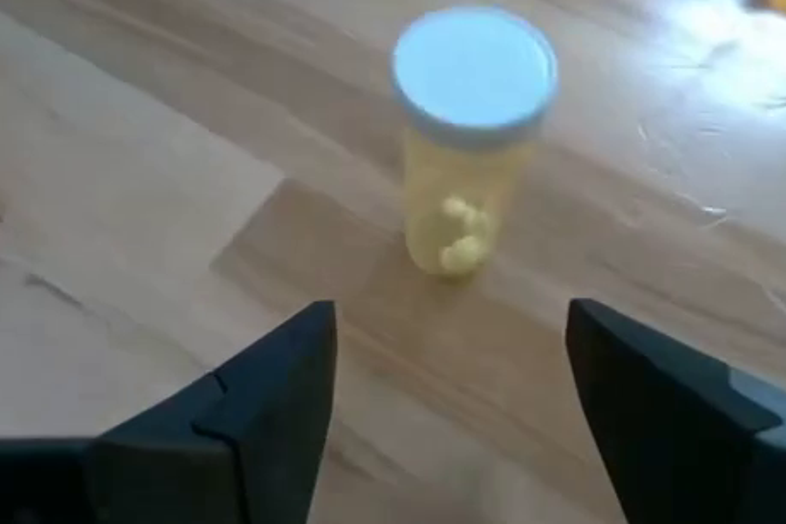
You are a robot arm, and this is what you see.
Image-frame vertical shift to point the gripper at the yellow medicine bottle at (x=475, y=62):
up
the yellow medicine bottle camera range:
8.7cm
